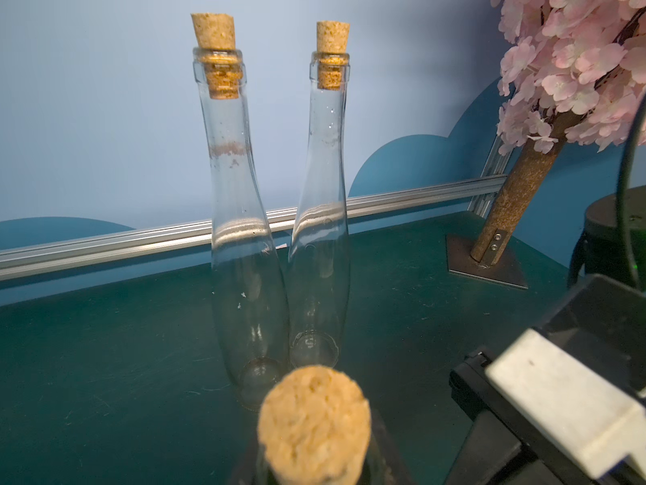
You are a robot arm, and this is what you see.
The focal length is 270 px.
the spot at (43, 146) depth from viewpoint: 36 cm
the spot at (190, 405) camera distance: 30 cm
the spot at (168, 133) distance from viewpoint: 41 cm
depth to the spot at (290, 75): 44 cm
camera-to-spot at (156, 49) distance: 36 cm
farther from camera (the spot at (187, 251) vs the spot at (550, 388)): the spot at (187, 251)
